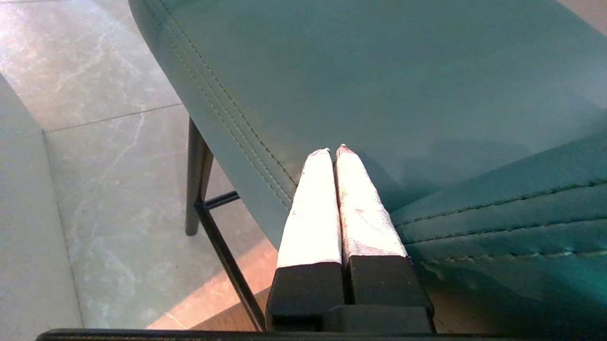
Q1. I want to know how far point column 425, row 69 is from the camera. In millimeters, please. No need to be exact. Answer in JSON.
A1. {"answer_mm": 235}

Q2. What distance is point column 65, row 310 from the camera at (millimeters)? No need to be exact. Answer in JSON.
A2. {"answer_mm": 535}

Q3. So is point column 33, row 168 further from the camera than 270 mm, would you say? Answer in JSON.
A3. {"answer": true}

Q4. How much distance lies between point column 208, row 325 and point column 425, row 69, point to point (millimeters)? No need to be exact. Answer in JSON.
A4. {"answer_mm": 623}

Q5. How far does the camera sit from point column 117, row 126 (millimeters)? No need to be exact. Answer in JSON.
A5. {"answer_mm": 854}

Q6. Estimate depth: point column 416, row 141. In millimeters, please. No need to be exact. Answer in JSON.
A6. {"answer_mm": 183}

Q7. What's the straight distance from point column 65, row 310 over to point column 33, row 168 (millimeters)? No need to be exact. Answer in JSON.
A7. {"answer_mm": 311}

